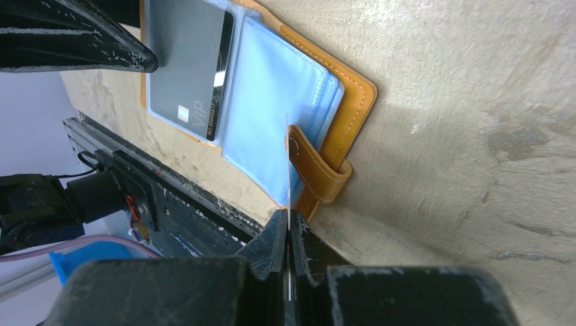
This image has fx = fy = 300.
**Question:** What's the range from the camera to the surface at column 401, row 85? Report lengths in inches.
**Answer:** 4.6in

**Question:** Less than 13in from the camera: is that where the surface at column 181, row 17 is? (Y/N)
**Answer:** Y

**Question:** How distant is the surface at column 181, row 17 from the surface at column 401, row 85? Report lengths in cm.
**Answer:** 13.2cm

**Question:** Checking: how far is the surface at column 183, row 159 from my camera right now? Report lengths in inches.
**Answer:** 11.1in

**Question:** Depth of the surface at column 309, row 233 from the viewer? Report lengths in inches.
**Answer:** 4.2in

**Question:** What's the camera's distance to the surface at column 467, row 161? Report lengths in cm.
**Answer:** 11.0cm

